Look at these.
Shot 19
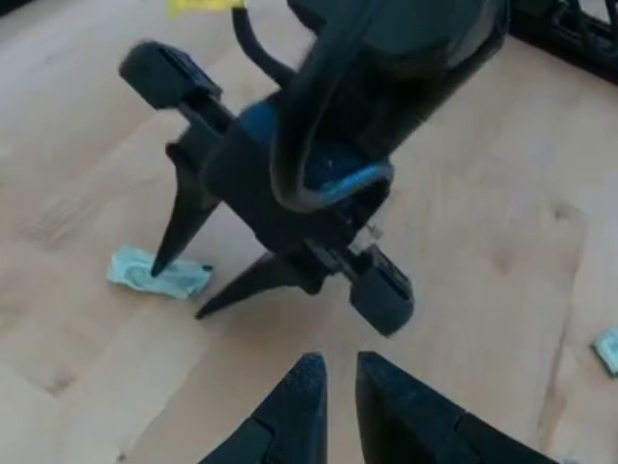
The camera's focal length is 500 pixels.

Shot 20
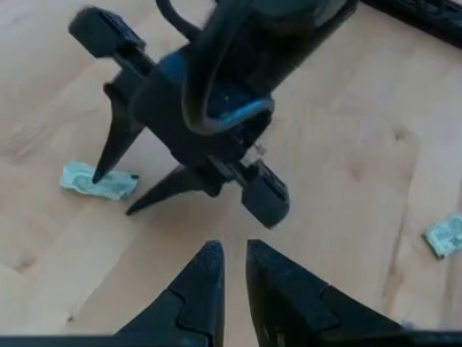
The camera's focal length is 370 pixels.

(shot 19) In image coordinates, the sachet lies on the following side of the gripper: left.
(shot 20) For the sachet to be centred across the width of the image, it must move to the right.
